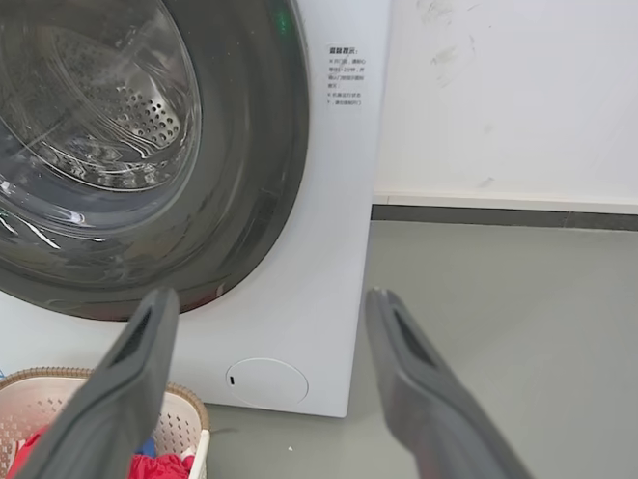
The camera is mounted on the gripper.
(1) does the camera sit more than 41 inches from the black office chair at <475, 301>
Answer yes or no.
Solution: Black office chair not visible.
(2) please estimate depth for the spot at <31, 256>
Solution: ~19.8 inches.
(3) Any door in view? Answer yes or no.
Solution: Yes.
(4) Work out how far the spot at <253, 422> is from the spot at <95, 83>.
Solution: ~19.9 inches.
